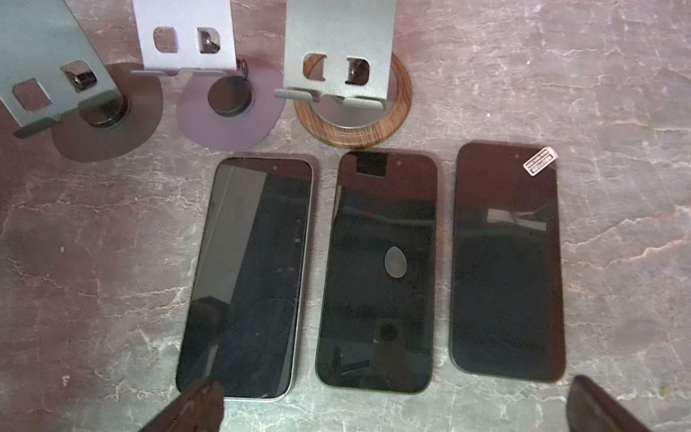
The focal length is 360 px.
* **pixel [96, 189] camera distance:** 28.2 centimeters
* **est. distance pixel [96, 189] to pixel [625, 157]:** 39.2 centimeters
* **depth at pixel [625, 157]:** 24.7 centimeters
* **sensor-to-pixel [20, 56] distance:** 23.6 centimeters
* **range pixel [20, 56] to pixel [430, 70]:** 27.0 centimeters
* **pixel [259, 406]/pixel [201, 117] closer to camera:** Pixel [259, 406]
* **pixel [200, 71] camera range:** 23.5 centimeters
